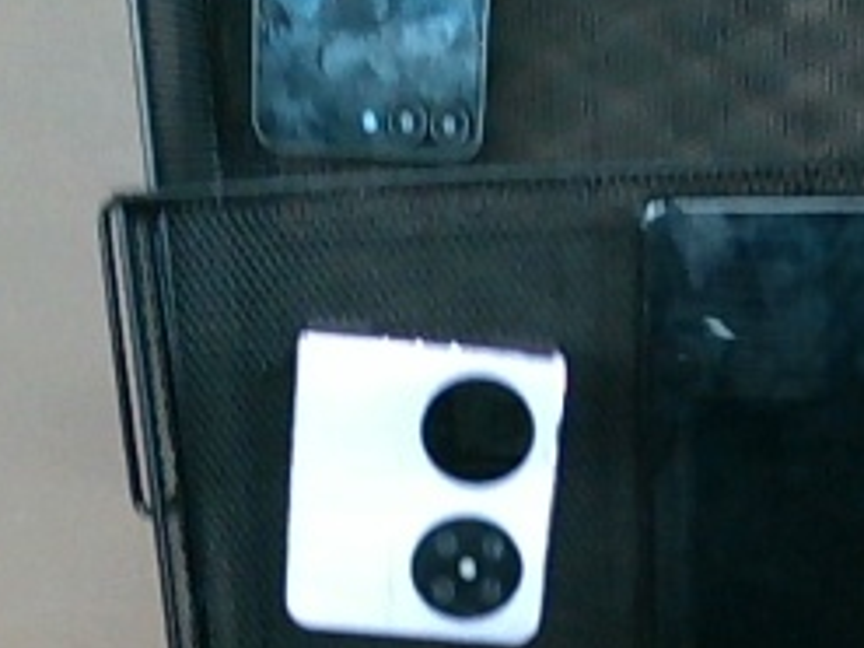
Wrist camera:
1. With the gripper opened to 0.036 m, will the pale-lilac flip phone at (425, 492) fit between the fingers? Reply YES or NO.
NO
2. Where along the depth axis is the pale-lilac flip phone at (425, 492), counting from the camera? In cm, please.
38.2 cm
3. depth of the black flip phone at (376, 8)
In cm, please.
41.4 cm
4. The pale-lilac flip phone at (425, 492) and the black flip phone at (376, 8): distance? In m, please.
0.152 m
